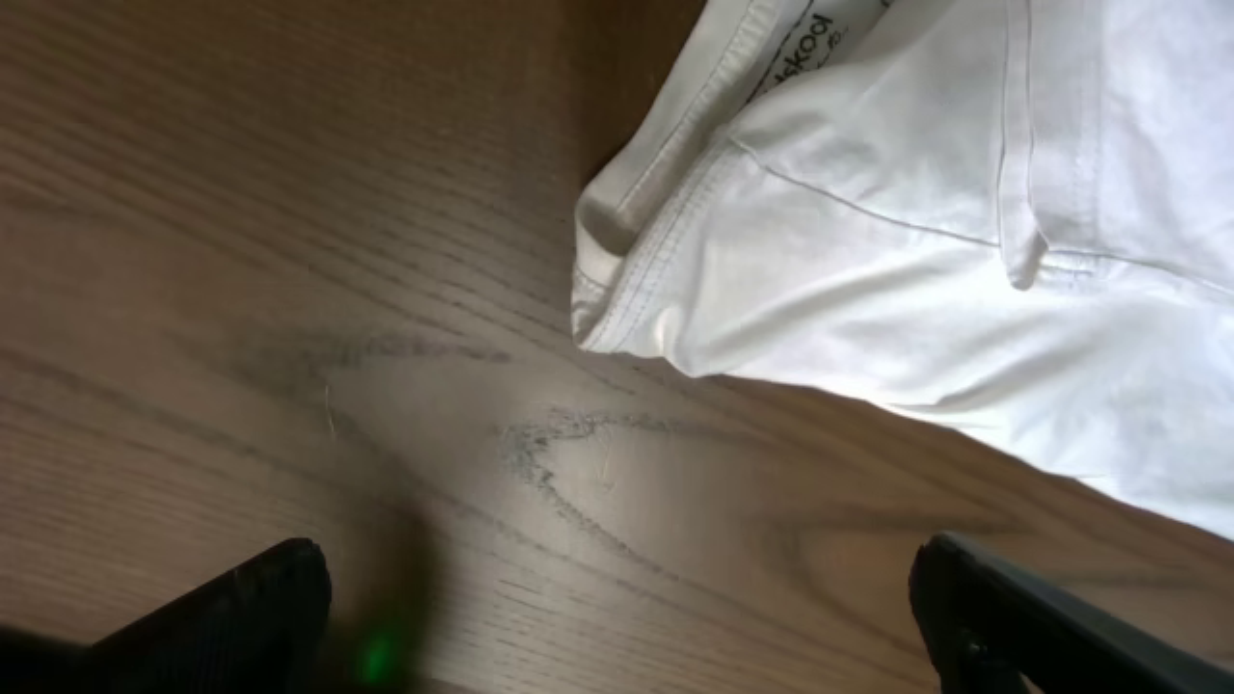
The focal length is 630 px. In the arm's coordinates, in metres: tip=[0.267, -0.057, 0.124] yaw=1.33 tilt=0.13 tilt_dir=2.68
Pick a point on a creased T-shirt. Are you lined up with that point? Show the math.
Creased T-shirt: pixel (907, 213)
Spot straight below the gripper: (608, 326)
Error right in the picture ≈ 0.095 m
Error up in the picture ≈ 0.039 m
Picture right, in the arm's axes = (cos(yaw), sin(yaw)) = (cos(1.33), sin(1.33)) = (0.238, 0.971)
Picture up, in the arm's axes = (-sin(yaw), cos(yaw)) = (-0.971, 0.238)
Move = error right × picture right + error up × picture up = 0.095 × (0.238, 0.971) + 0.039 × (-0.971, 0.238) = (-0.015, 0.102) m
New position = tip + move = (0.267, -0.057) + (-0.015, 0.102) = (0.252, 0.045) m
Distance to move = √((-0.015)² + 0.102²) = 0.103 m
Lined up (within 0.02 m)? 0.103 ≥ 0.02, so no
